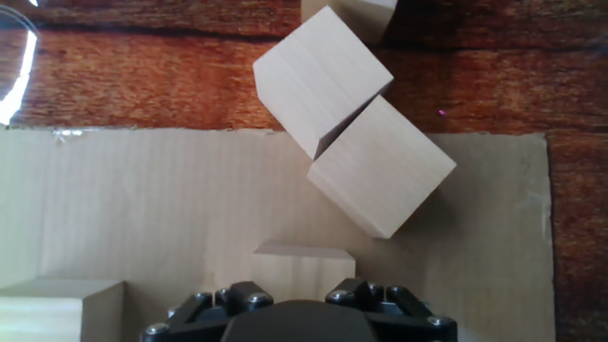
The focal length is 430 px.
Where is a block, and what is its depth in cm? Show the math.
Pixel: (321, 76)
Endpoints: (281, 41), (352, 117)
Size in pixels = √((352 − 281)² + (117 − 41)²) = 104 px
True size ≈ 6.3 cm
Depth = focal length × true size ÷ size in pixels = 430 × 6.3 ÷ 104 = 26.0 cm
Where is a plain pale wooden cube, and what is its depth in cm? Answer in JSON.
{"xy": [53, 310], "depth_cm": 23.0}
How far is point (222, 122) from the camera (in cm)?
31.2
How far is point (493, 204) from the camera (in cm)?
30.7
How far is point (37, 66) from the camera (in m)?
0.311
